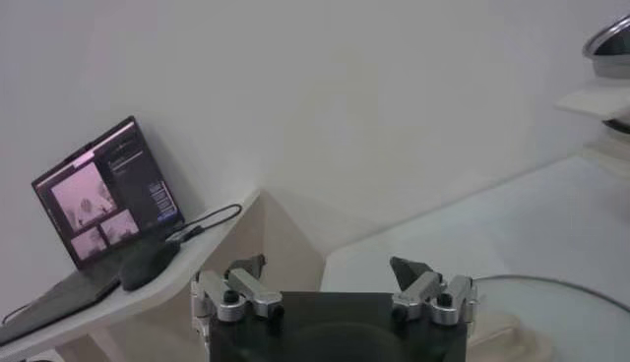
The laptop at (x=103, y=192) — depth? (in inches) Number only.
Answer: 29.3
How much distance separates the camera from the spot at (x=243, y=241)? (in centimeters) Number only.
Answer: 76.9
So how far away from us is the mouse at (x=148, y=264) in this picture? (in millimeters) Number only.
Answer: 438
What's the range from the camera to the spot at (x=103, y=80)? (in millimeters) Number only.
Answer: 705
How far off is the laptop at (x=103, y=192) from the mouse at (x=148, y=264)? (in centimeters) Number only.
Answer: 41.3
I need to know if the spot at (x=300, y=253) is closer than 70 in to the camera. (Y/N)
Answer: Y.
